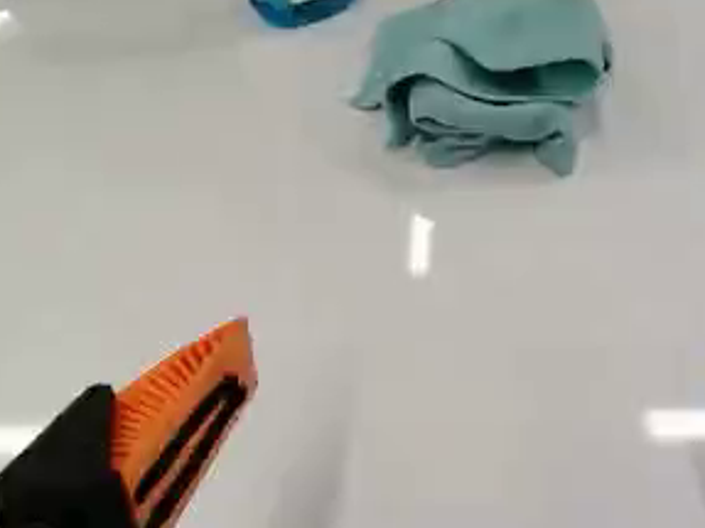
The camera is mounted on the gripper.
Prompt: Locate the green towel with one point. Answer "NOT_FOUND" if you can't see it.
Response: [492, 67]

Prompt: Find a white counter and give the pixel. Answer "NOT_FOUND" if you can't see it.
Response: [281, 502]

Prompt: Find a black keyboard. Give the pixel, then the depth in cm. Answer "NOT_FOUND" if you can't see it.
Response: NOT_FOUND

